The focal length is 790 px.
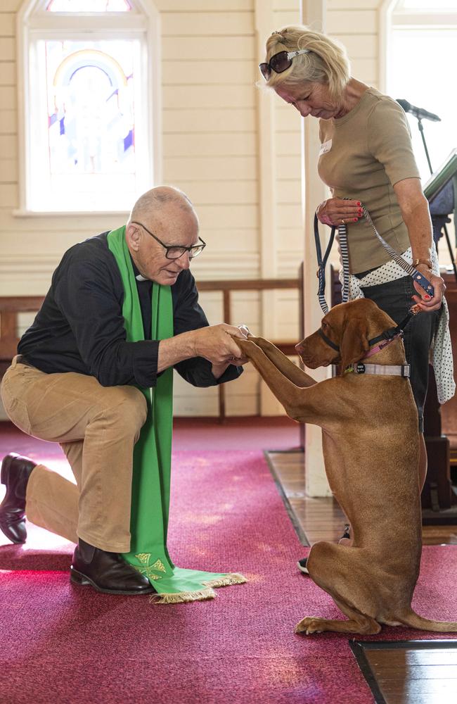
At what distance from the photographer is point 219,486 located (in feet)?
12.5

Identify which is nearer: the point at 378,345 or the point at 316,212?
the point at 378,345

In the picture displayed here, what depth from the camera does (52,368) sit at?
2568mm

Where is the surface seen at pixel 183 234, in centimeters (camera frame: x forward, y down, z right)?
(235, -35, -14)

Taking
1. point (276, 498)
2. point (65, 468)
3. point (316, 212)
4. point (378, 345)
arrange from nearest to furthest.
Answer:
point (378, 345), point (316, 212), point (276, 498), point (65, 468)

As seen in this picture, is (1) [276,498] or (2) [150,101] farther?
(2) [150,101]

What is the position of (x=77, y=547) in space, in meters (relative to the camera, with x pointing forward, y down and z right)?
(2.45, 0.61, -0.47)

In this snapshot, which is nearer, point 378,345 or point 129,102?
point 378,345

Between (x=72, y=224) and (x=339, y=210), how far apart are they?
4009 mm

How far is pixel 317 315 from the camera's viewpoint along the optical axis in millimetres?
3578

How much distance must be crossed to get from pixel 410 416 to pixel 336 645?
2.01 feet

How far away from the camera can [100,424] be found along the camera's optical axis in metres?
2.33

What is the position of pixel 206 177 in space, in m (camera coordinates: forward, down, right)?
(6.06, -1.34, -0.17)

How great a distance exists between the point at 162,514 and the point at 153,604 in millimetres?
359

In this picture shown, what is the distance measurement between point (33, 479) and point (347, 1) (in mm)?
4716

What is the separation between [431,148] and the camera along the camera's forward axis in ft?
20.7

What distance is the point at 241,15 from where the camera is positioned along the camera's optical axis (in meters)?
5.97

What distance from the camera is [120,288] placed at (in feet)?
8.14

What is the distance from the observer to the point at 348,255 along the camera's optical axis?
2469mm

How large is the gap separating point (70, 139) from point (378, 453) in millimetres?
4815

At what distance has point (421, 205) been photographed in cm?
213

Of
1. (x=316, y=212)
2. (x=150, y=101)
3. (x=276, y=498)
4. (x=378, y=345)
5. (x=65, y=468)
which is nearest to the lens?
(x=378, y=345)

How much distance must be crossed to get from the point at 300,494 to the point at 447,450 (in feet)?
2.42
